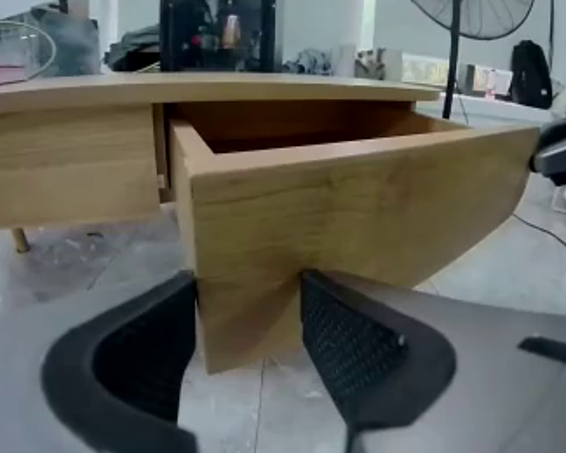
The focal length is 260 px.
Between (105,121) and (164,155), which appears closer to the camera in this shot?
(105,121)

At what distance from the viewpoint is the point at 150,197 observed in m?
0.240

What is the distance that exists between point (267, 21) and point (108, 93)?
684mm

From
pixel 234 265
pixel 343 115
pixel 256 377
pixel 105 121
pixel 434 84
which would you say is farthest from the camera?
pixel 434 84

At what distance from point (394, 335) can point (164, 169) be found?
23.3 centimetres

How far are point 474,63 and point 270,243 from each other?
230.7 centimetres

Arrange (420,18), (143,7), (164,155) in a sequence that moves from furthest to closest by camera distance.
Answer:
(420,18) > (143,7) > (164,155)

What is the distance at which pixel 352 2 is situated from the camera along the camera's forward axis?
4.224ft

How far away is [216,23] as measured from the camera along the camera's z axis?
2.018ft

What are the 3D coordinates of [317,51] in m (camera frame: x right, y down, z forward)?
(0.255, -1.091, 1.427)

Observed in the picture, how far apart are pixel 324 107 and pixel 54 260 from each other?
29.13 inches

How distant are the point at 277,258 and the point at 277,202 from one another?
0.086 feet

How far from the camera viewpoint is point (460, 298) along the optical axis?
614mm

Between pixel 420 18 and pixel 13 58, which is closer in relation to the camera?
pixel 13 58

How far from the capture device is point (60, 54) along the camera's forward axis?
34.70 inches

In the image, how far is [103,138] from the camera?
0.181m

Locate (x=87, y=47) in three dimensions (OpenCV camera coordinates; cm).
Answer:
(-117.8, -100.3, 106.2)

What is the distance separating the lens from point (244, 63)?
0.681 m

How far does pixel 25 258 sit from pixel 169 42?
2.555 ft

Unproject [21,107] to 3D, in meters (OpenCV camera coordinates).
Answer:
(-0.183, -0.070, 0.118)

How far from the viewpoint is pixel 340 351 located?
0.321 ft

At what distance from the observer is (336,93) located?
0.704ft

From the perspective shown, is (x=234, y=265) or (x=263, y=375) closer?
(x=234, y=265)
